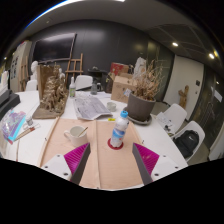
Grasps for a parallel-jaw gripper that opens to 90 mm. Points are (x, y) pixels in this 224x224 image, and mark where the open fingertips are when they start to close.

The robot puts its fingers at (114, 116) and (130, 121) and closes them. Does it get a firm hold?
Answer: Yes

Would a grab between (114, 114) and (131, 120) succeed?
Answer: Yes

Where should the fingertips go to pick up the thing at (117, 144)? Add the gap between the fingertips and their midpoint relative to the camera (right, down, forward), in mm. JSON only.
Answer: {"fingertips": [[115, 116], [129, 121]], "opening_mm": 63, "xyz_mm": [43, 30, 371]}

